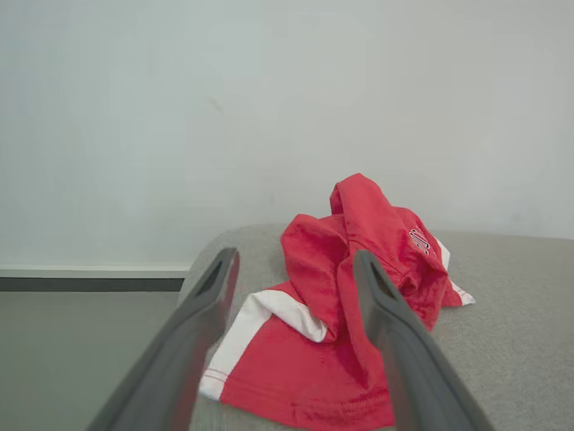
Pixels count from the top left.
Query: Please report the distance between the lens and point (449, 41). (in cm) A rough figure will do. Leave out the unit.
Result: 54
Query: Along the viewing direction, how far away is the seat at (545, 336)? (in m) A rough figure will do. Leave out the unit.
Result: 0.24
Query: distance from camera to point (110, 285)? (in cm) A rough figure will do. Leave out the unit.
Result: 64
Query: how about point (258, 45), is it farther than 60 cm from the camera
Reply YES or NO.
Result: NO
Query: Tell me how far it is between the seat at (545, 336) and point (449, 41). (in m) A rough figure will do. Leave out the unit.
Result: 0.53
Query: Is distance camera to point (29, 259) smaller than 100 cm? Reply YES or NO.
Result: YES
